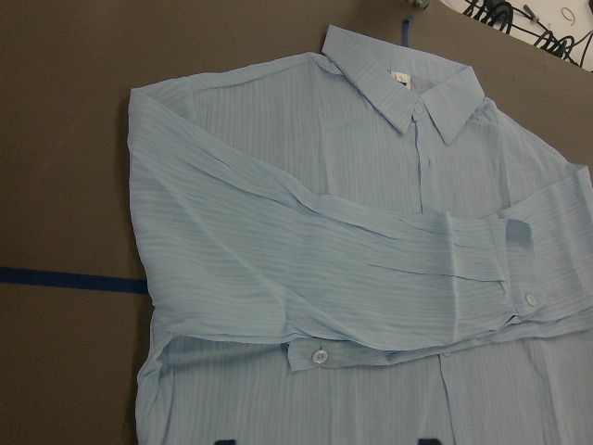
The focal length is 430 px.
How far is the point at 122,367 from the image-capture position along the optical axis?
28.8 centimetres

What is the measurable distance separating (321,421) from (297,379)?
3.7 centimetres

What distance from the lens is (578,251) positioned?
526 mm

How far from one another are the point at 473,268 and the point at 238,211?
0.831 feet

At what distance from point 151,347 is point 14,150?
0.167 meters

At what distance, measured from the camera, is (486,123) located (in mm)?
521

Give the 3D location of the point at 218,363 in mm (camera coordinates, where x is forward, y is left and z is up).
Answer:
(312, 57, -101)

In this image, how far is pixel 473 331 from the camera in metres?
0.417

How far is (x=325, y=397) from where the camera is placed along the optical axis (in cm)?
34.0

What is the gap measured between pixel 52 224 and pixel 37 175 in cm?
3.7

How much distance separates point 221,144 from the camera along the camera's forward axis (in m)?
0.368

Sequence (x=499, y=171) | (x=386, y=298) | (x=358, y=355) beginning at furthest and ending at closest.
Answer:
1. (x=499, y=171)
2. (x=386, y=298)
3. (x=358, y=355)

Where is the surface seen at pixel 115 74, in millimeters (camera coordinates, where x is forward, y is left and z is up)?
(347, 146, 121)

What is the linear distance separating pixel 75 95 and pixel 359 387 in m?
0.322

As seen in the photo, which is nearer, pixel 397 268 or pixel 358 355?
pixel 358 355

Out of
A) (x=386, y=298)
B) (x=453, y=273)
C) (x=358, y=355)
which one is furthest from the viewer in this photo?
(x=453, y=273)

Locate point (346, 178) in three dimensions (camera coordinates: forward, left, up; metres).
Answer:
(0.414, -0.047, 0.045)

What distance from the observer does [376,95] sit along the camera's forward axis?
46.0cm

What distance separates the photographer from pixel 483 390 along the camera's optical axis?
40.8cm

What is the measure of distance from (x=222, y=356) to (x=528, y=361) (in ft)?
1.061

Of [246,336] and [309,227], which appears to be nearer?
[246,336]

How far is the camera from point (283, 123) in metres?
0.401

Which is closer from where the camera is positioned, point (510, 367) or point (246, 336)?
point (246, 336)
